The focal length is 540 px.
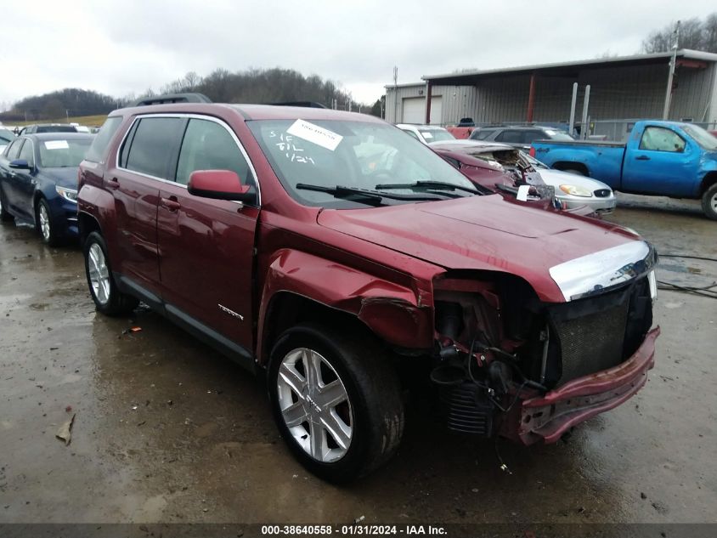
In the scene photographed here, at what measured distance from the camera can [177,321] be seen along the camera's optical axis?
3.83m

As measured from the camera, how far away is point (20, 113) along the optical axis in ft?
159

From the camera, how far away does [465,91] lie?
122 ft

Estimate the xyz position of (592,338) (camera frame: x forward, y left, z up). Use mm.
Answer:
(2589, -1115, -332)

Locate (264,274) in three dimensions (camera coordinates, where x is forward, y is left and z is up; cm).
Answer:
(295, 51, -3)

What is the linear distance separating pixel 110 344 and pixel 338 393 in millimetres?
2737

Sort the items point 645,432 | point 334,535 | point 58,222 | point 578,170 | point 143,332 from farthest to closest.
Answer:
point 578,170 > point 58,222 > point 143,332 > point 645,432 > point 334,535

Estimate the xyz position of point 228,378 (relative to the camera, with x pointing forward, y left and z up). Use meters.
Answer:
(3.92, 0.94, -0.79)

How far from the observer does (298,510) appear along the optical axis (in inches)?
102

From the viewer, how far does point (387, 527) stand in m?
2.49

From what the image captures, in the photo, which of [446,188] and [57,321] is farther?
[57,321]

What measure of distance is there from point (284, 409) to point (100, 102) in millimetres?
43539

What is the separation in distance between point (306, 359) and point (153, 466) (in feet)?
3.43

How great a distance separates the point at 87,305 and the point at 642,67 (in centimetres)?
3259

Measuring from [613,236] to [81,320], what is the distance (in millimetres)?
4535

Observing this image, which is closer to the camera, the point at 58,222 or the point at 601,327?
the point at 601,327

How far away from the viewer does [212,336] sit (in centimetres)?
345

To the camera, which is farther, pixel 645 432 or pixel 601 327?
pixel 645 432

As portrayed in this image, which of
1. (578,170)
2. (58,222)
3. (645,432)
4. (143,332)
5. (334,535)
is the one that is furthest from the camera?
(578,170)

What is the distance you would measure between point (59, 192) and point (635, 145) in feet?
35.1

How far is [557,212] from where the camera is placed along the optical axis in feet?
10.7

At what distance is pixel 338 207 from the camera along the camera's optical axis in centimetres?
288

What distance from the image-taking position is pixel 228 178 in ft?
9.58
